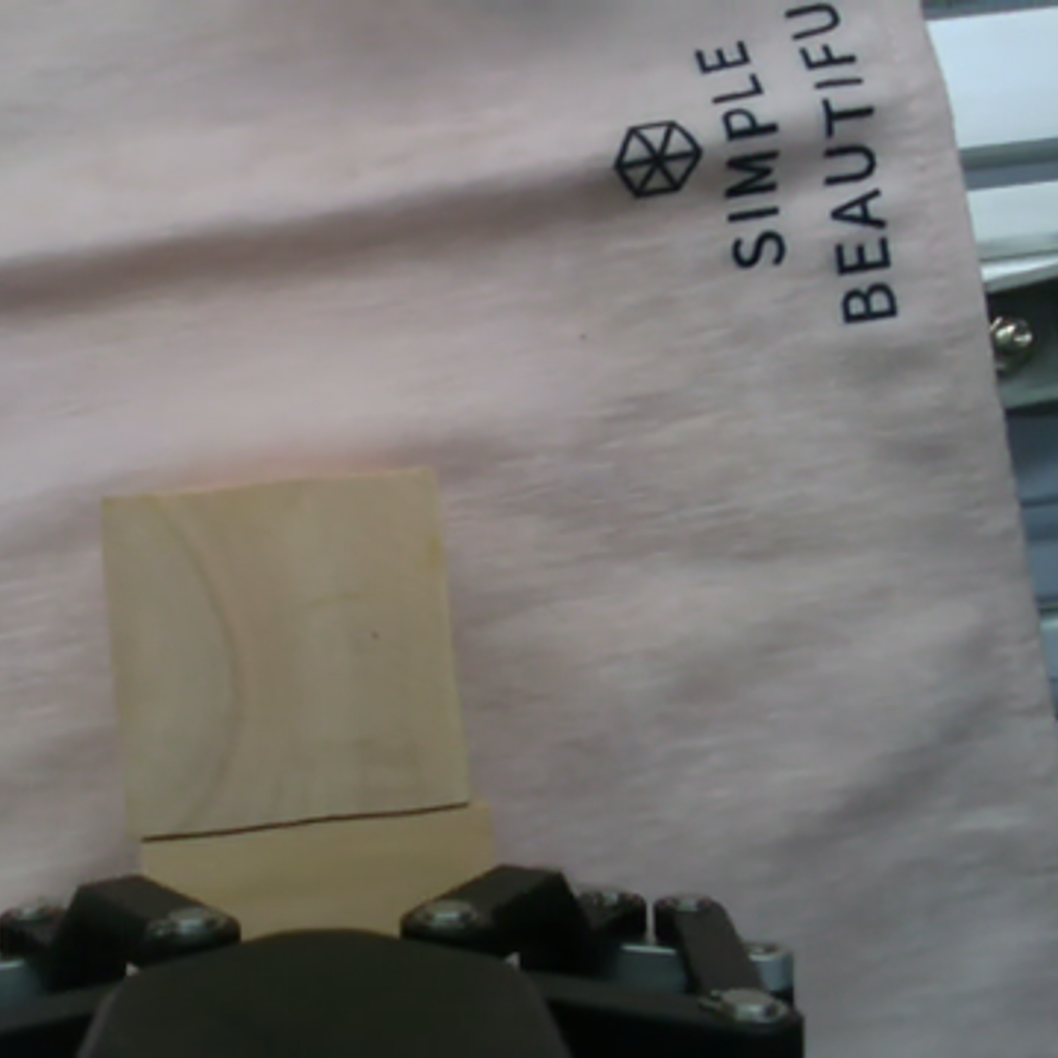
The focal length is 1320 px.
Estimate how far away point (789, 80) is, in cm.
29.2
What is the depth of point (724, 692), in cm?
29.0
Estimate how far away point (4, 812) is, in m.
0.28
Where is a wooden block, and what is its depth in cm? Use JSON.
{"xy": [280, 615], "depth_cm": 23.1}
